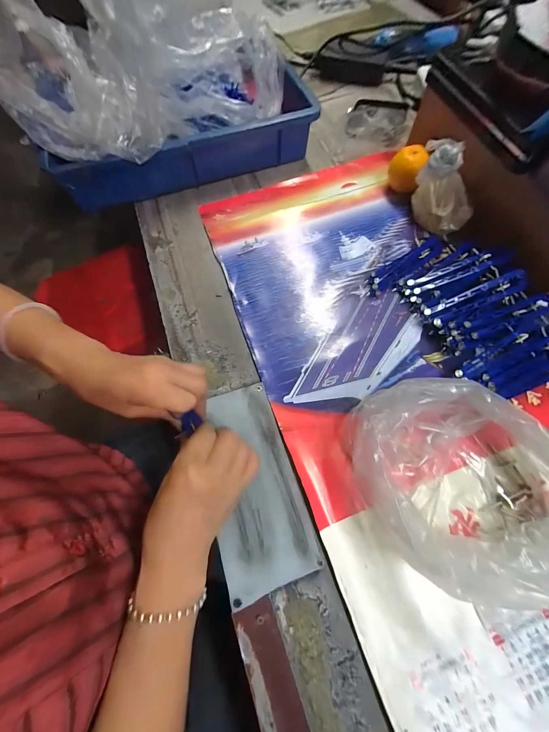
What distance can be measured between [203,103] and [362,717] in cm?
73.5

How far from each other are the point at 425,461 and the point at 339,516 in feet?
0.35

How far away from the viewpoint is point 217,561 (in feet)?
1.50

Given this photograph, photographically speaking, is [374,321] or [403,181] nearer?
[374,321]

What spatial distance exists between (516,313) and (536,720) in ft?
1.24

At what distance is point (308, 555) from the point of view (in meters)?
0.25

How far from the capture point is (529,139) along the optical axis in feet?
0.91

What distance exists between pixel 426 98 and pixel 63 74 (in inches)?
19.76

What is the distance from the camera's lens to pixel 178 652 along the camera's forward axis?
0.761 ft

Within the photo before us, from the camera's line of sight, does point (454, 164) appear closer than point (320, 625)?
No

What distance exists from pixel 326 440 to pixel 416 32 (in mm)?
809

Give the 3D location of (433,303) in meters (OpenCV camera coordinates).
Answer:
(0.206, -0.081, 0.336)

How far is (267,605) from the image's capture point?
0.24 meters

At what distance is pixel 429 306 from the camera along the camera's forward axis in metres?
0.34

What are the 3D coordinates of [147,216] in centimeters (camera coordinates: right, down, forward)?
(-21.4, -25.1, 43.8)

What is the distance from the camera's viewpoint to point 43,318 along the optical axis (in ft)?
0.89

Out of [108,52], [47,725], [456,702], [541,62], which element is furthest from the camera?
[108,52]

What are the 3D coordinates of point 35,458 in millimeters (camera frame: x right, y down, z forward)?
(-224, 86, 244)

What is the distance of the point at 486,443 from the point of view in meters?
0.29

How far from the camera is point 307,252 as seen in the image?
1.316 ft

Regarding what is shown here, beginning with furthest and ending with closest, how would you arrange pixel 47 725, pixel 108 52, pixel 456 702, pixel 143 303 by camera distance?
pixel 143 303 → pixel 108 52 → pixel 456 702 → pixel 47 725

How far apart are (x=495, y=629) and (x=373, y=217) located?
515mm

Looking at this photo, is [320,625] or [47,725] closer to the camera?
[47,725]
